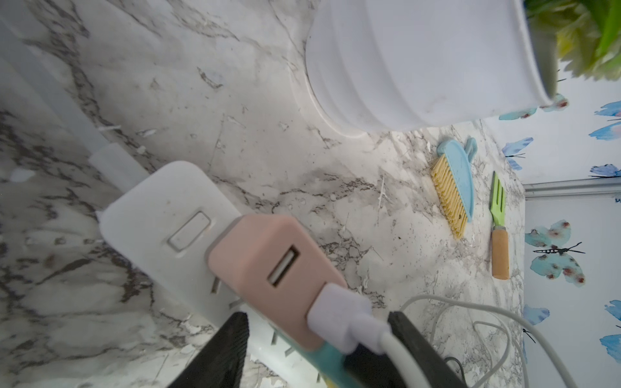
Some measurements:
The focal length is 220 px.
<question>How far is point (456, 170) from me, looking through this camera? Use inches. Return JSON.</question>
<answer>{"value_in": 12.0}</answer>
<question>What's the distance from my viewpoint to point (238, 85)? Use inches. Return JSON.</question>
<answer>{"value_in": 5.3}</answer>
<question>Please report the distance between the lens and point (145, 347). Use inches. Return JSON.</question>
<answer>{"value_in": 4.0}</answer>
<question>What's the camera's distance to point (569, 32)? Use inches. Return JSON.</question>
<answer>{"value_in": 4.6}</answer>
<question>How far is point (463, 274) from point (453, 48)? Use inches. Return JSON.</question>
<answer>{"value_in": 12.8}</answer>
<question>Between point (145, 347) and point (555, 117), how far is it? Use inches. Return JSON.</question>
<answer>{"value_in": 25.2}</answer>
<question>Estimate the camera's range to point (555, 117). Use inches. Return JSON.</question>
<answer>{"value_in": 15.8}</answer>
